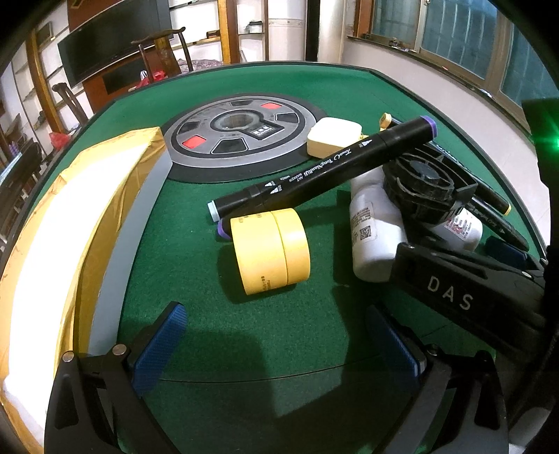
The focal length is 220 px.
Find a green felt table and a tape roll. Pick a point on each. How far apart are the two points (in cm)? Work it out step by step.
Green felt table: at (244, 335), depth ≈ 10.5 cm
Tape roll: at (270, 254), depth ≈ 9.0 cm
Gap across the image ≈ 4.6 cm
Depth gap = 10.5 - 9.0 = 1.5 cm
Straight-line distance = √(gap across the image² + depth gap²) = √(4.6² + 1.5²) = 4.8 cm
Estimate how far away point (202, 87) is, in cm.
33.8
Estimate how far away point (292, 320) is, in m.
0.110
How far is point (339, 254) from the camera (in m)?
0.132
